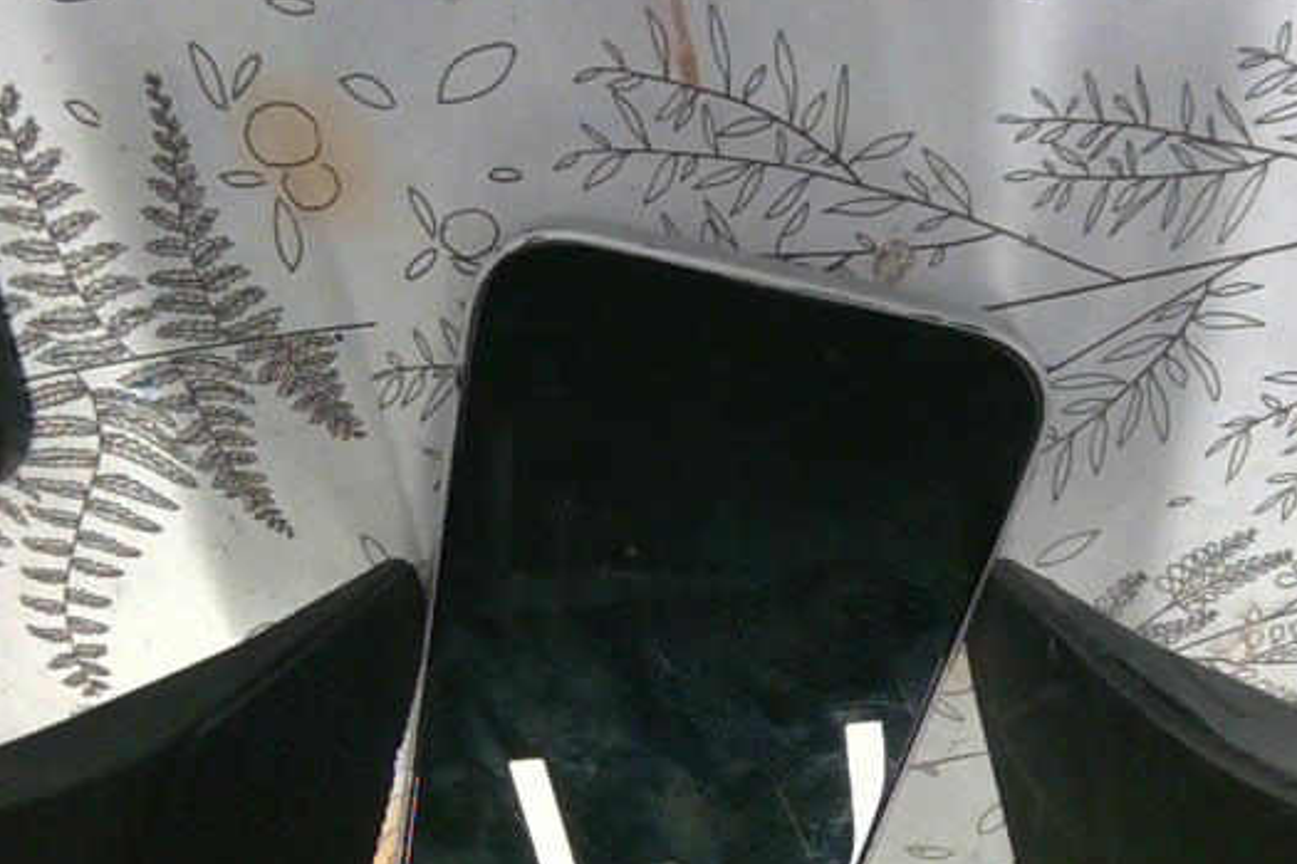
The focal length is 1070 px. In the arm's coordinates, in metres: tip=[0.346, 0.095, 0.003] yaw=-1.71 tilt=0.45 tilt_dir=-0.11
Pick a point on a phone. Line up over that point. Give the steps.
Phone: at (753, 429)
Going straight down, the gripper lands at: (695, 584)
Gap right in the picture ~ 0.008 m
Gap up in the picture ~ 0.026 m
Picture right, in the arm's axes = (cos(yaw), sin(yaw)) = (cos(-1.71), sin(-1.71)) = (-0.139, -0.990)
Picture up, in the arm's axes = (-sin(yaw), cos(yaw)) = (0.990, -0.139)
Move = gap right * picture right + gap up * picture up = 0.008 * (-0.139, -0.990) + 0.026 * (0.990, -0.139) = (0.025, -0.012) m
Target = tip + move = (0.346, 0.095) + (0.025, -0.012) = (0.371, 0.083) m
Length of the move = sqrt(0.025**2 + (-0.012)**2) = 0.028 m
Lined up already (within 0.02 m)? 0.028 >= 0.02, so no
